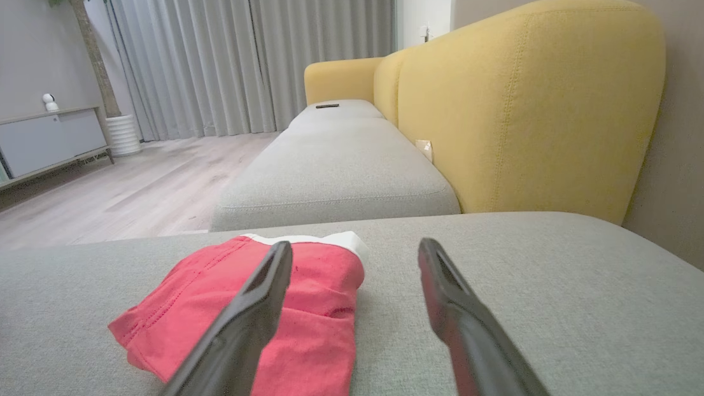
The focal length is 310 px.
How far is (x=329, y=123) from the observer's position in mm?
1407

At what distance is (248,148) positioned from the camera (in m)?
2.961

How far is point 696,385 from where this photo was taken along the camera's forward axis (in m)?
0.188

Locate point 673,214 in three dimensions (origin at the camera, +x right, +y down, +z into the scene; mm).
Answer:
(578, 28, 543)

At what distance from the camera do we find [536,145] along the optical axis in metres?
0.565

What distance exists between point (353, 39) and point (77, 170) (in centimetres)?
291.7

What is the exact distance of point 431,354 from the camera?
22.2cm

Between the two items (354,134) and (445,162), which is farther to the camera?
(354,134)

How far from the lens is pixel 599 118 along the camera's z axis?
21.42 inches

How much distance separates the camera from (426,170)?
0.777 metres

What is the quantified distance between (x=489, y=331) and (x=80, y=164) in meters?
3.786

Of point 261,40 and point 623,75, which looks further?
point 261,40

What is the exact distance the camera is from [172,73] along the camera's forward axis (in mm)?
3556

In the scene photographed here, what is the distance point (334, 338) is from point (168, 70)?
4.181 metres

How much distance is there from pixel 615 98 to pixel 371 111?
1517 mm

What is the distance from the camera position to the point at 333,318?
22.3cm

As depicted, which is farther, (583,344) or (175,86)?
(175,86)

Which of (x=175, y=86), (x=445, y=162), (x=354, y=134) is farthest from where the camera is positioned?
(x=175, y=86)

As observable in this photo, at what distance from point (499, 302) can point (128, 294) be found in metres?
0.364

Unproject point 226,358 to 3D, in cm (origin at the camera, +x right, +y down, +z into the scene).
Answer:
(-2.6, 3.4, 6.3)

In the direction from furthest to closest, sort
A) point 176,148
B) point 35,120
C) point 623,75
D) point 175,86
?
point 175,86
point 176,148
point 35,120
point 623,75

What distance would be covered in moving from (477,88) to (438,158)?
0.925 ft

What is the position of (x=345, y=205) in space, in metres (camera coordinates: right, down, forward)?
(-0.014, 0.017, 0.664)
